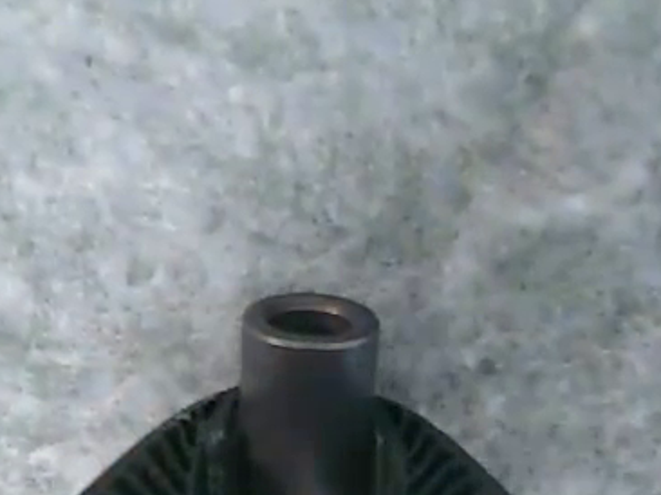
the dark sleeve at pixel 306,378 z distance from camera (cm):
11
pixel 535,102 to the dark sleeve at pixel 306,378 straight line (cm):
5
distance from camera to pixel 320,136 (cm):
12
